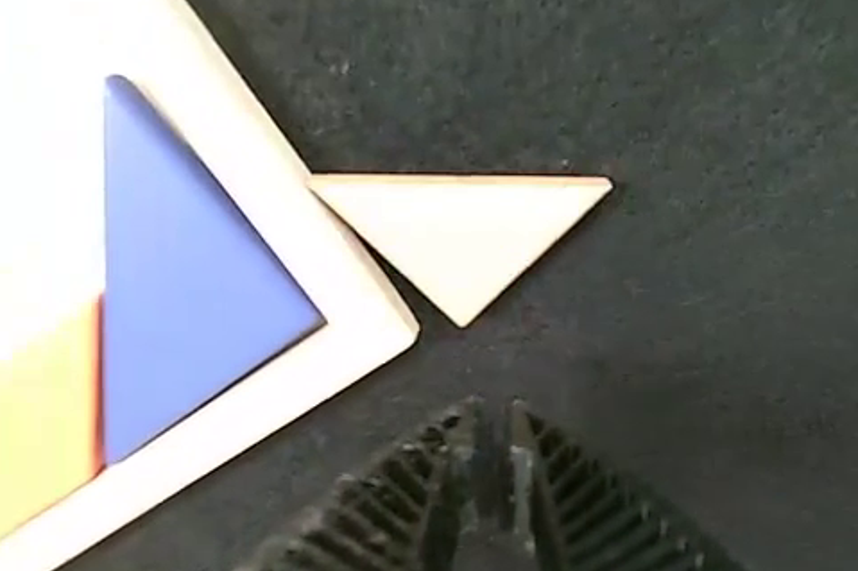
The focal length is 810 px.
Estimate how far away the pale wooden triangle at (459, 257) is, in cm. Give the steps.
Actual size ≈ 2.9 cm
Opposite edges: (459, 326), (461, 176)
Size in pixels = √((461 - 459)² + (326 - 176)²) = 150 px
Distance from the camera = focal length · actual size / size in pixels = 810 · 2.9 / 150 = 15.7 cm
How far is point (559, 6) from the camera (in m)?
0.140
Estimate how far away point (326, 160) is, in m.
0.145
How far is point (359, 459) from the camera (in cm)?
16.5
